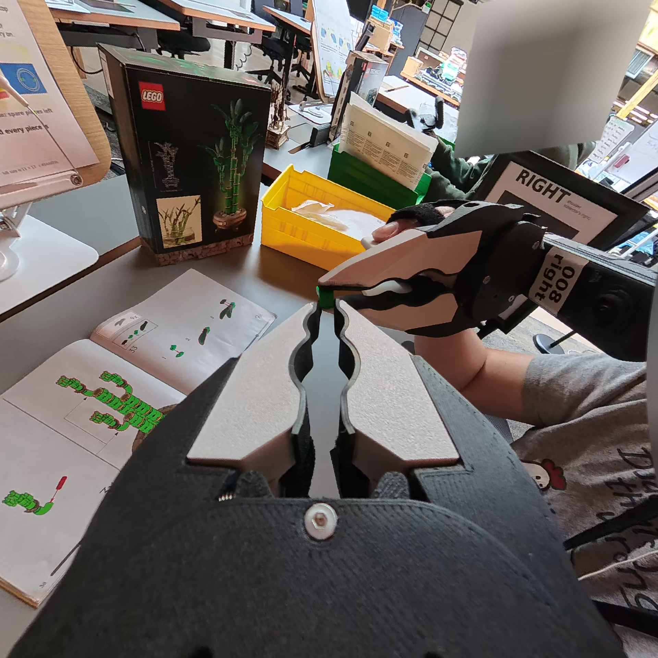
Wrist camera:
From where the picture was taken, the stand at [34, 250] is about 16.0 in away.
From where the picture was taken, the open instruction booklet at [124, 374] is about 13.4 in away.
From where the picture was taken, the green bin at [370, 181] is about 31.4 in away.
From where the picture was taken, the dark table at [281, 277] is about 21.7 in away.
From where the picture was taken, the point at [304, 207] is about 24.6 in away.
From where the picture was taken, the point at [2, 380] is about 11.9 in away.
